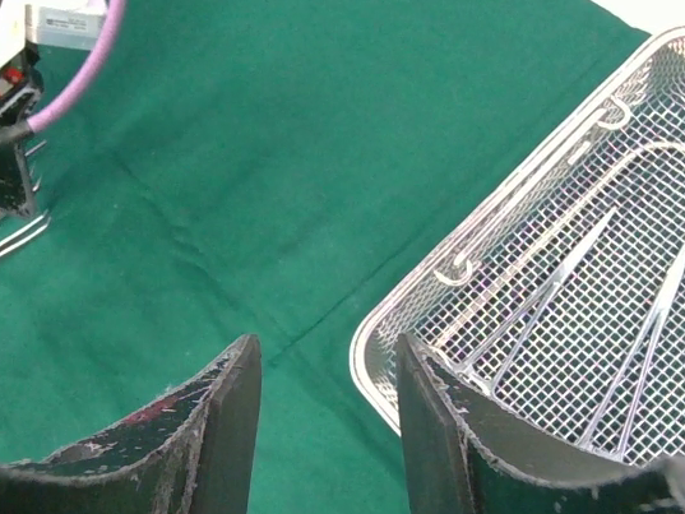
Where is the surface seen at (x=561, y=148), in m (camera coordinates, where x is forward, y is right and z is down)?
(0.270, 0.107, -0.053)

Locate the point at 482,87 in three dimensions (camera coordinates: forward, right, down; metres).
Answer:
(0.364, 0.092, -0.111)

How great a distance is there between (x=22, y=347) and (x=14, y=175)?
121mm

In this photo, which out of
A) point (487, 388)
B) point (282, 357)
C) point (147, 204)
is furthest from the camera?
point (147, 204)

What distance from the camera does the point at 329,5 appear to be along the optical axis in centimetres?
41.4

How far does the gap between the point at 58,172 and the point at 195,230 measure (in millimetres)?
135

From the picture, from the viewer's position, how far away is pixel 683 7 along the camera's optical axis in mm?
351

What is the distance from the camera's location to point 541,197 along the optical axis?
30.0 cm

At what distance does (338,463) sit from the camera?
1.027 feet

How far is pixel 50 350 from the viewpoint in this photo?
38.1 centimetres

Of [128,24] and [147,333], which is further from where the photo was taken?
[128,24]

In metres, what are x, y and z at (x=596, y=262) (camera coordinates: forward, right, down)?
(0.312, 0.144, 0.003)

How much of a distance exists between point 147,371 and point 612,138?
32.7 centimetres

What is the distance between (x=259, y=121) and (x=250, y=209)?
2.66 inches

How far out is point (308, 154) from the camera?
0.38 meters

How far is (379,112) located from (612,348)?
0.680 feet

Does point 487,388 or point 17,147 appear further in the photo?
point 17,147

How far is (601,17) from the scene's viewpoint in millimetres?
360

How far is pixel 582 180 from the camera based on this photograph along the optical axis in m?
0.33

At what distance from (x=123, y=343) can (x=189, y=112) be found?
175 mm

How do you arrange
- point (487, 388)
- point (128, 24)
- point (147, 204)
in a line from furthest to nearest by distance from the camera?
point (128, 24)
point (147, 204)
point (487, 388)

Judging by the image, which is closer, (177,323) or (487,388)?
(487,388)

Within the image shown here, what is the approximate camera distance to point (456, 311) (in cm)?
32.3
